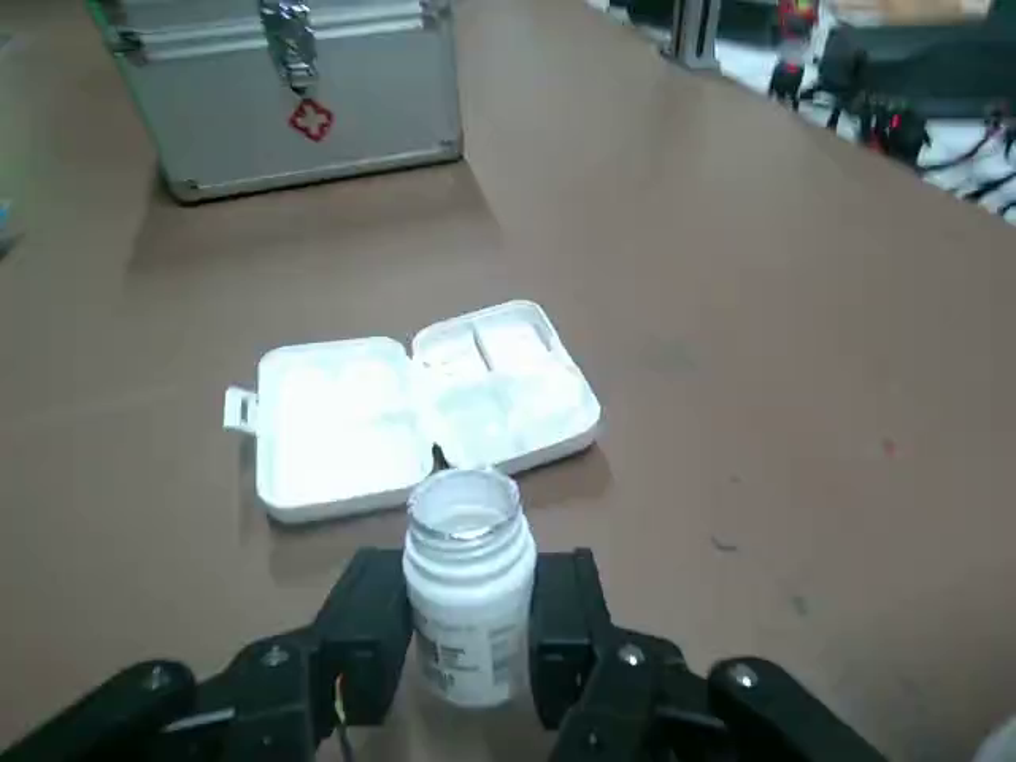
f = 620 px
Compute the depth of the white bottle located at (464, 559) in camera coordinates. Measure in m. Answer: I'd estimate 0.124 meters.
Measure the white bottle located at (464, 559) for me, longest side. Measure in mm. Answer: My estimate is 55 millimeters.
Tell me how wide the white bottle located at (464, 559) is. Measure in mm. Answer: It measures about 27 millimeters.
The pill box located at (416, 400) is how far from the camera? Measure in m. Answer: Looks like 0.304 meters.
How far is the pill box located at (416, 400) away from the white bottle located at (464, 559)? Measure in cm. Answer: Best guess: 18.6 centimeters.
